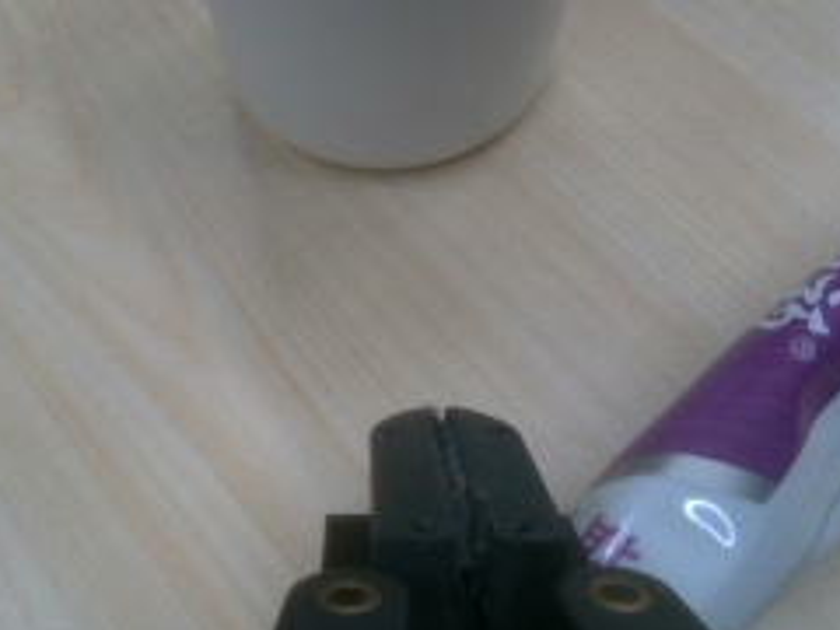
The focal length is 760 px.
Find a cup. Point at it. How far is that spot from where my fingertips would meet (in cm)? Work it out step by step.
Where the fingertips would meet: pixel (426, 464), depth: about 11.2 cm
Cup: pixel (386, 82), depth: about 13.3 cm
Ahead = object depth - fingertip depth = 13.3 - 11.2 = 2.1 cm
Right of the fingertips: about -0.5 cm
Down from the fingertips: about -6.6 cm
Total distance = sqrt(ahead^2 + right^2 + down^2) = sqrt(2.1^2 + (-0.5)^2 + (-6.6)^2) = 6.9 cm
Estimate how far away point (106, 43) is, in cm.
17.7
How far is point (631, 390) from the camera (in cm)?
13.7
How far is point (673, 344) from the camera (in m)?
0.14
